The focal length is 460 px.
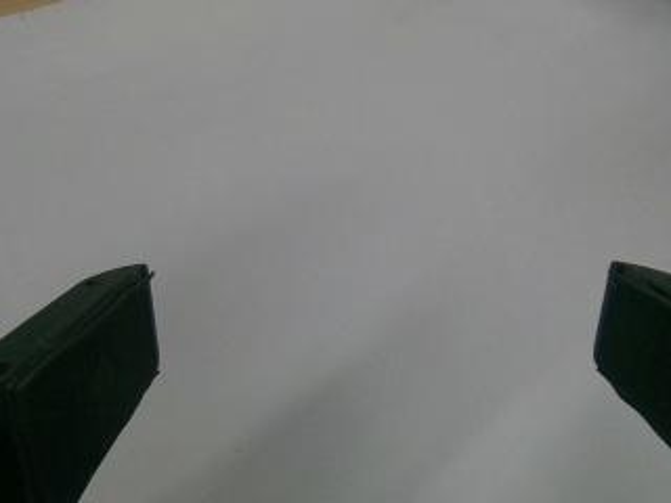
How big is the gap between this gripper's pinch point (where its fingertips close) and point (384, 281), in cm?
6.7

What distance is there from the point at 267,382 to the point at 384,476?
48 mm

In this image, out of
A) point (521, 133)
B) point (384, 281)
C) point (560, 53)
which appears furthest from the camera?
point (560, 53)

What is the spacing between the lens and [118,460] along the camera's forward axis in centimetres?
13.7

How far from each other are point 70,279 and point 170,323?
0.048m

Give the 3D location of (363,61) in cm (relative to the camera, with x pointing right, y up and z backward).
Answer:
(1.7, 11.5, -27.6)

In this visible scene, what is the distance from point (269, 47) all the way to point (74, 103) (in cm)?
11.9

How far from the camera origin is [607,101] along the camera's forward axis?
10.07 inches

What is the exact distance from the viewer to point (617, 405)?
151 millimetres

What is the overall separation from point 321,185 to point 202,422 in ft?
0.374

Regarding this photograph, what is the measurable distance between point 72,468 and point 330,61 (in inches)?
10.17

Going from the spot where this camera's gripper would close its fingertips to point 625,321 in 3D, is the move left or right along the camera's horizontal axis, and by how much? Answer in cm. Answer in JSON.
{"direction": "right", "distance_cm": 4.4}

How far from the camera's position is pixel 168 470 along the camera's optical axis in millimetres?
136

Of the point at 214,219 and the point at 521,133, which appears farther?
the point at 521,133

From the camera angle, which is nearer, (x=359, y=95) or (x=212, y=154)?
(x=212, y=154)

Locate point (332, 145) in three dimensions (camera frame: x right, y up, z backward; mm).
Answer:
(-2, 53, -228)

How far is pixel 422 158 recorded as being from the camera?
224 mm

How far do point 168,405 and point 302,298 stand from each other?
5.9 centimetres

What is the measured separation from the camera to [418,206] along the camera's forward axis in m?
0.204

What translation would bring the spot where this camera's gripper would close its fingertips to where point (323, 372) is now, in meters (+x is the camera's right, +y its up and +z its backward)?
(-0.012, -0.034, -0.042)

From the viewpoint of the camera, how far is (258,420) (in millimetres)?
146

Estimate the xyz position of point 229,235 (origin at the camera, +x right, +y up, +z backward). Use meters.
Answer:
(-0.045, 0.007, -0.192)

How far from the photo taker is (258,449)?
0.460ft

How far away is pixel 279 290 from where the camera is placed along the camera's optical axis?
0.176m

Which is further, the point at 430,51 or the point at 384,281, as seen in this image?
the point at 430,51

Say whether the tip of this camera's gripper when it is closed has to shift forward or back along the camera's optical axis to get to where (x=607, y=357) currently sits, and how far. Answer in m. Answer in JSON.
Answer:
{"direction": "back", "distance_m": 0.027}

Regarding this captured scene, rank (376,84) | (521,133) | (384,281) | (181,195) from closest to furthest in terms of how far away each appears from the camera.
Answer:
(384,281), (181,195), (521,133), (376,84)
